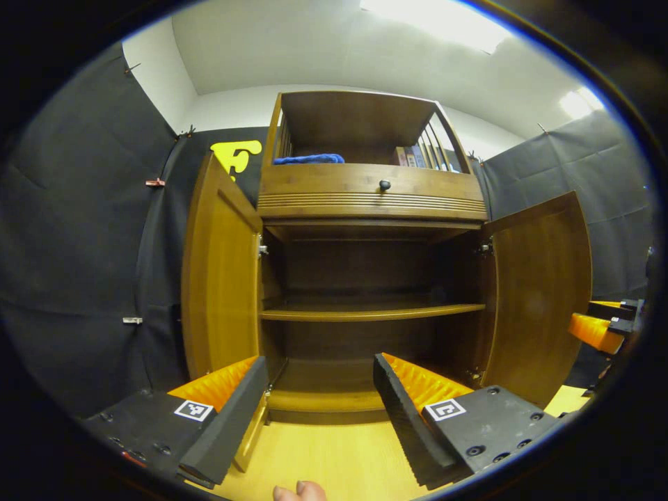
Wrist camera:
the spot at pixel (470,320)/the spot at pixel (452,245) closer to camera - the spot at pixel (470,320)
depth of the brown wooden shoe cabinet seen at (371,202) - 49 centimeters
closer to camera (the spot at pixel (160,285) vs the blue cloth seen at (308,158)) - the blue cloth seen at (308,158)
